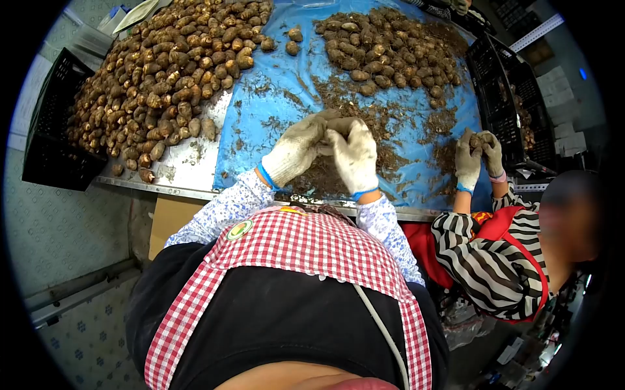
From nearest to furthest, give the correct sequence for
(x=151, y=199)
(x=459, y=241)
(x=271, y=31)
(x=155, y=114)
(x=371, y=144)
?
1. (x=371, y=144)
2. (x=459, y=241)
3. (x=155, y=114)
4. (x=271, y=31)
5. (x=151, y=199)

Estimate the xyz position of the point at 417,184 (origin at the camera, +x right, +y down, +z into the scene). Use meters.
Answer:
(0.329, -0.026, 0.547)

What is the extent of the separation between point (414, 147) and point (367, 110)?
18.7cm

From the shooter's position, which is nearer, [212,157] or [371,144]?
[371,144]

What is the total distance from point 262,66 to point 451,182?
2.397ft

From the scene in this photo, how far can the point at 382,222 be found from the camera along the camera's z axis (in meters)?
0.328

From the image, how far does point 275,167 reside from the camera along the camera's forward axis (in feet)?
1.081

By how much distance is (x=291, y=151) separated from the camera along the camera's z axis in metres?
0.321

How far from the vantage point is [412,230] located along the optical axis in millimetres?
631

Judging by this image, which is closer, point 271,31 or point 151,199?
point 271,31

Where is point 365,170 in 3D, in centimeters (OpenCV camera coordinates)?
(8.9, -3.8, 31.3)

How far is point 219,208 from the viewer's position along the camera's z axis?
0.323m

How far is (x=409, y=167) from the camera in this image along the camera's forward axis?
1.798ft

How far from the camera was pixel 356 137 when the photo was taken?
0.310 meters

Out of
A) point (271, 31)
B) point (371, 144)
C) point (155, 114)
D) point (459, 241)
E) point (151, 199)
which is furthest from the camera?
point (151, 199)

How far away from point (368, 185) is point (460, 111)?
63.9 cm

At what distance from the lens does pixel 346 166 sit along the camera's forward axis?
31.6 cm

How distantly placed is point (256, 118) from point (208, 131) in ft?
0.455

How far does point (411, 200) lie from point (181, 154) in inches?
27.51

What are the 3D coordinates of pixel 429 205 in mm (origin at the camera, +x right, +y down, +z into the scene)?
(375, 40, 550)

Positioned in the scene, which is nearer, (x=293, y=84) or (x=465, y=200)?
(x=465, y=200)

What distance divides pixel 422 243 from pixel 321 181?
39.8 cm

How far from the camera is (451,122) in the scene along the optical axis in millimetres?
564
